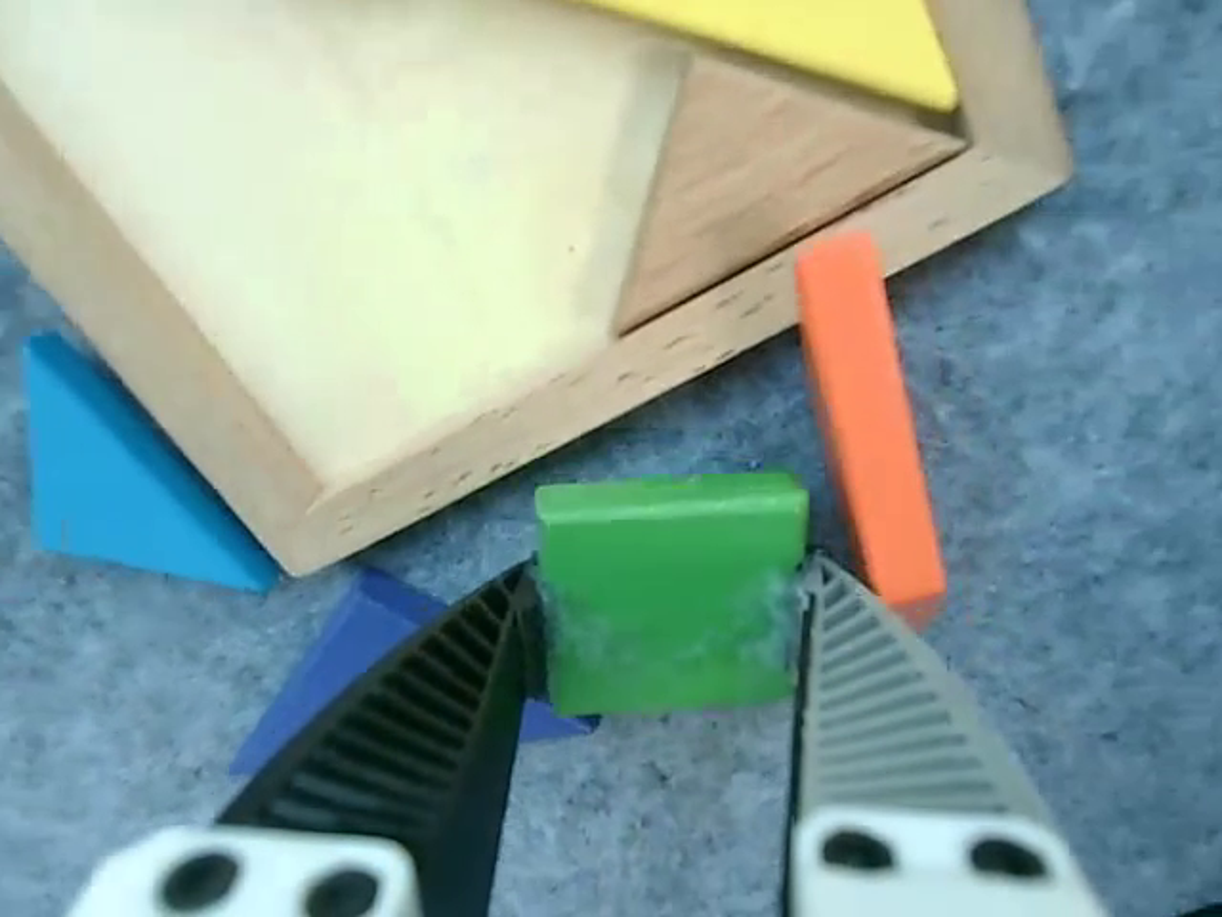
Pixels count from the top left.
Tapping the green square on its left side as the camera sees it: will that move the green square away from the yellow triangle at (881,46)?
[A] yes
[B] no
B
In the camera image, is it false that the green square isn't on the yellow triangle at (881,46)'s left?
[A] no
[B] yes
B
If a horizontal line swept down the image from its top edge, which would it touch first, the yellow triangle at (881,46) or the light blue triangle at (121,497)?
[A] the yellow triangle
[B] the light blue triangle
A
